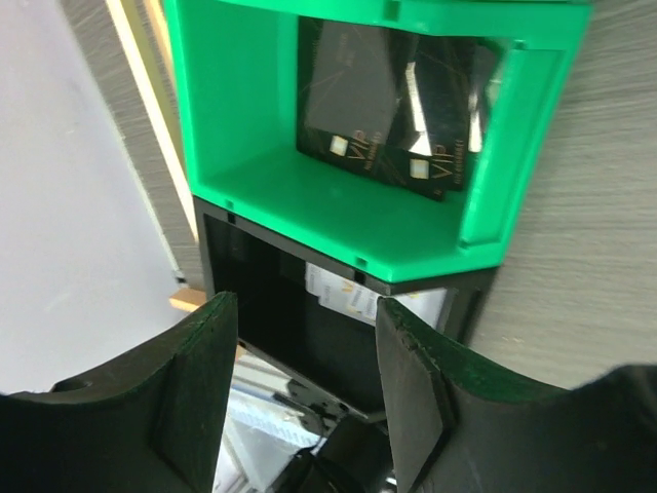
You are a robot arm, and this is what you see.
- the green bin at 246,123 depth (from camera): 27.6cm
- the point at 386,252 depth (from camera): 22.2cm
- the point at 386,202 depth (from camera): 25.9cm
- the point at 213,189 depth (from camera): 26.3cm
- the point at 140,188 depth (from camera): 48.3cm
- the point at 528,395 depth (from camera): 6.3cm
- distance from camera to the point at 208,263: 30.6cm
